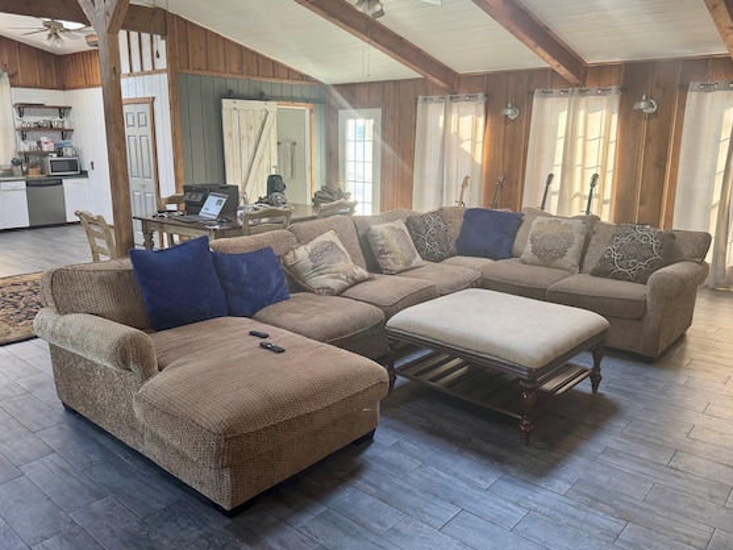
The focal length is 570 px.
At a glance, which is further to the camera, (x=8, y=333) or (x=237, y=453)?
(x=8, y=333)

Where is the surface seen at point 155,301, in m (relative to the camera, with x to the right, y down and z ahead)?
(-1.08, 0.14, 2.91)

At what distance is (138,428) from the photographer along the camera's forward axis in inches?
98.6

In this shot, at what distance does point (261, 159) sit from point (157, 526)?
21.8ft

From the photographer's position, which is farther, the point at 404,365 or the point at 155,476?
the point at 404,365

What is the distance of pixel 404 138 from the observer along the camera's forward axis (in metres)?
8.01

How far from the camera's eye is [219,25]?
7202 millimetres

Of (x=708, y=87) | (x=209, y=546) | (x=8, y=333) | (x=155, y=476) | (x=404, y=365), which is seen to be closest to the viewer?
(x=209, y=546)

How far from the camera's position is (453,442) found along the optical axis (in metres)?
2.78

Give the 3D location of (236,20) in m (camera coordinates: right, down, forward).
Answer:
(-1.60, -3.13, 6.89)

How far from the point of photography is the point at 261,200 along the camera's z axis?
5.88 metres

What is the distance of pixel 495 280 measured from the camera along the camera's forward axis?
4463 mm

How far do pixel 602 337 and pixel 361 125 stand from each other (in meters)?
6.12

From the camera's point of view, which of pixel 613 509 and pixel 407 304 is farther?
pixel 407 304

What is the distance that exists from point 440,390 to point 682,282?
6.43 ft

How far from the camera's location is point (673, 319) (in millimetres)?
3937

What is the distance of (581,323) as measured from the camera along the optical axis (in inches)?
121

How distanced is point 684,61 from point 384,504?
18.2 ft

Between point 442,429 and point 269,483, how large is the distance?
1.01 metres

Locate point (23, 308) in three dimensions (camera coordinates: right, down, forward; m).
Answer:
(-2.92, 0.28, 4.83)

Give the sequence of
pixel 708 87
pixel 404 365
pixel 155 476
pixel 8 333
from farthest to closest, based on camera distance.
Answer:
1. pixel 708 87
2. pixel 8 333
3. pixel 404 365
4. pixel 155 476

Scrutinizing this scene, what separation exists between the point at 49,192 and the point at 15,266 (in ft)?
10.4

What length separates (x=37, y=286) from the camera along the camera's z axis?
18.5 ft
